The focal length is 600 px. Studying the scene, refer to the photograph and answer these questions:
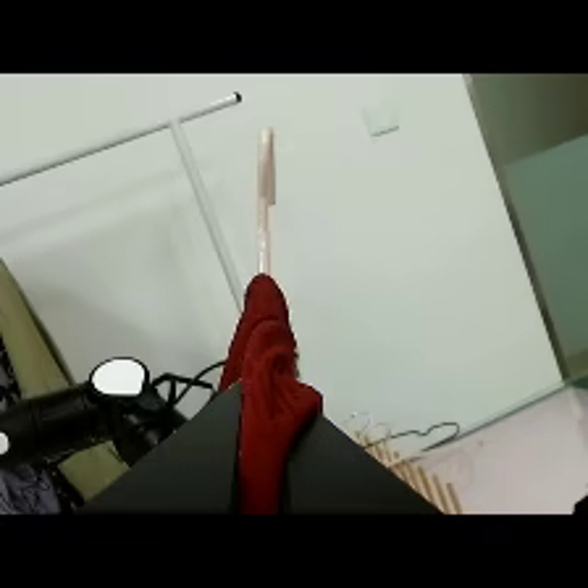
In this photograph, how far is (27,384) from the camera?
104.4cm

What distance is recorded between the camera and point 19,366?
3.444 ft

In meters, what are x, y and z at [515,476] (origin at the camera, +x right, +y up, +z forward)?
(0.435, -0.256, 1.008)

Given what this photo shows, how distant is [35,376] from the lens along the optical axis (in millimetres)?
1053

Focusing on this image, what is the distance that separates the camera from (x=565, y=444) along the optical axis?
105.3cm

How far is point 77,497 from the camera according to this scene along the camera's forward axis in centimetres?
105.3

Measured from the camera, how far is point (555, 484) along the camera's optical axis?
3.063ft

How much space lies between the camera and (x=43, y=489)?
40.46 inches

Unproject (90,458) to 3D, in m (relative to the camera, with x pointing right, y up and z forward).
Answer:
(-0.293, -0.240, 1.073)

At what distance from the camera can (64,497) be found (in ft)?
3.420

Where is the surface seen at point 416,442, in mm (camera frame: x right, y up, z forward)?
(356, -264, 1334)

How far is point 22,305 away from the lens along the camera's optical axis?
109.4 cm
